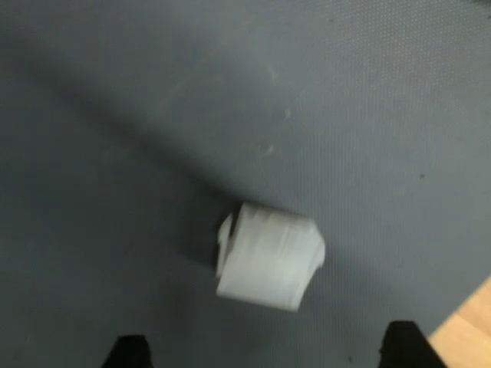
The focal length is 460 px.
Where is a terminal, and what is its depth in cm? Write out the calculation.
Position in the image: (266, 254)
Opposite edges: (217, 246), (318, 268)
Span in the image = √((318 − 217)² + (268 − 246)²) = 103 px
True span ≈ 3.1 cm
Distance = focal length × true span / span in the image = 460 × 3.1 / 103 = 13.8 cm
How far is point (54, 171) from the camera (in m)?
0.133
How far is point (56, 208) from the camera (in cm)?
13.6
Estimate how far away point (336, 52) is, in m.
0.128
